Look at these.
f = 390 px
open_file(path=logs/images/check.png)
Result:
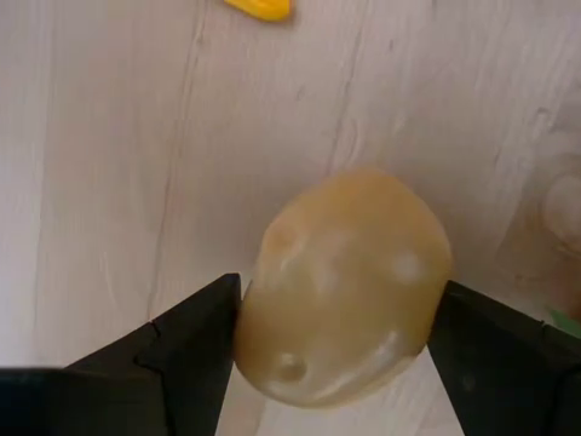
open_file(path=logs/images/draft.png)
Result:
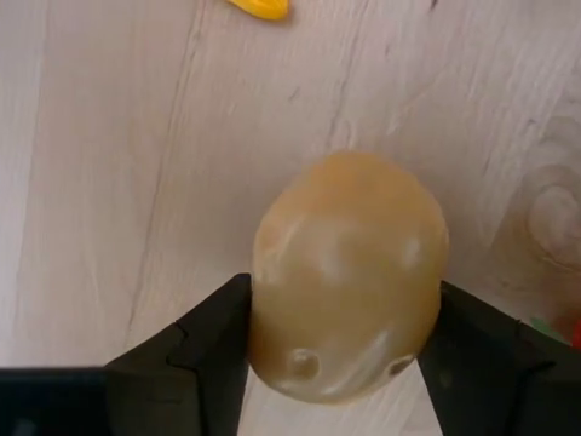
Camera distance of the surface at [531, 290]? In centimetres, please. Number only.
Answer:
9.6
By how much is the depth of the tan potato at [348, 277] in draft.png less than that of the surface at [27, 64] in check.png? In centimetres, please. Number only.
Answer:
4.6
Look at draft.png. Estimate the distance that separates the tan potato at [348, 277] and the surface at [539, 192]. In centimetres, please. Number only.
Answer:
5.4
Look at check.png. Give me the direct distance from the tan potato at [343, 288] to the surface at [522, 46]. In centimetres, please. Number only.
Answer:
6.6
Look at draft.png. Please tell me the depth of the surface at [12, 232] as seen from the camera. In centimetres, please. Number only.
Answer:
13.0
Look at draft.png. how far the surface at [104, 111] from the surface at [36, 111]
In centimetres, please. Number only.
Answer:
2.4
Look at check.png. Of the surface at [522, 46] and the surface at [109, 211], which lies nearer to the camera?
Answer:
surface at [522, 46]
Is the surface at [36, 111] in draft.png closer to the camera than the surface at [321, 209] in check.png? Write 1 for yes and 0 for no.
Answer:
0
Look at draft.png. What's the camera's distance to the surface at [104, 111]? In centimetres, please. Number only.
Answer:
11.3
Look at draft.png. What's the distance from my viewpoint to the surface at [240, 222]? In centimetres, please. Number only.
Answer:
11.0
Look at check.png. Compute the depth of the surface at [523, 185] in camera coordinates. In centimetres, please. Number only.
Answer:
9.1
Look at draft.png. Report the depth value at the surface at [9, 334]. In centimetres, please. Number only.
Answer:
13.9
